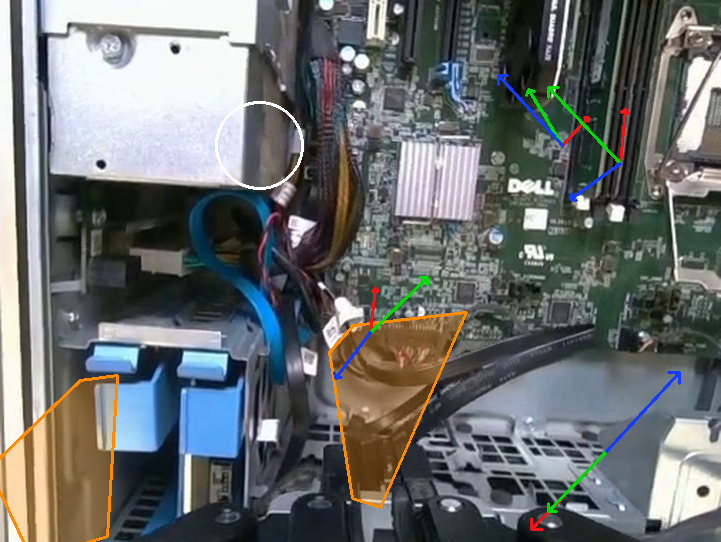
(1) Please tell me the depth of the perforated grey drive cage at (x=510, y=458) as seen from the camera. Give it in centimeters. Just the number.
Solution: 32.7
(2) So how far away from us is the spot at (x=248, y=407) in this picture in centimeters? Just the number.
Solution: 20.5
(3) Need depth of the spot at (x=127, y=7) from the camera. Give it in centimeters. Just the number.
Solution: 16.6
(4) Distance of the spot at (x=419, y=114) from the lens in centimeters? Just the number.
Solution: 31.7
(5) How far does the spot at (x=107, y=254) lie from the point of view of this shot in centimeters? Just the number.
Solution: 21.3
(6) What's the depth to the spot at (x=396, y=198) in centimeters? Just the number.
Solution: 31.9
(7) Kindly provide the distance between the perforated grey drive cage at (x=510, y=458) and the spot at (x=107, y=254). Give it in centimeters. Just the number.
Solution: 24.6
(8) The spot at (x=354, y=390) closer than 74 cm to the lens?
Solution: Yes
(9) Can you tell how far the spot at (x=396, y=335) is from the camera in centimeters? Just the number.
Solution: 33.3
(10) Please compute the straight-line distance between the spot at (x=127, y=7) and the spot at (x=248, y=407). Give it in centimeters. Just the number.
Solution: 13.8
